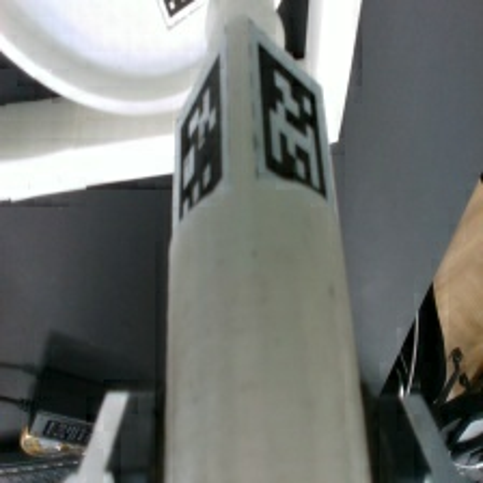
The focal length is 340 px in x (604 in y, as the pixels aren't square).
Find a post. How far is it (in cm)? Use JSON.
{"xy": [249, 281], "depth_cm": 7.4}
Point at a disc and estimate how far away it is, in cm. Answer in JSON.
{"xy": [119, 54], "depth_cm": 21.2}
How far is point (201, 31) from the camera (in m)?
0.209
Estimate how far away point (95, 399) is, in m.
0.426
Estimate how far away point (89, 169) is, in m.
0.220
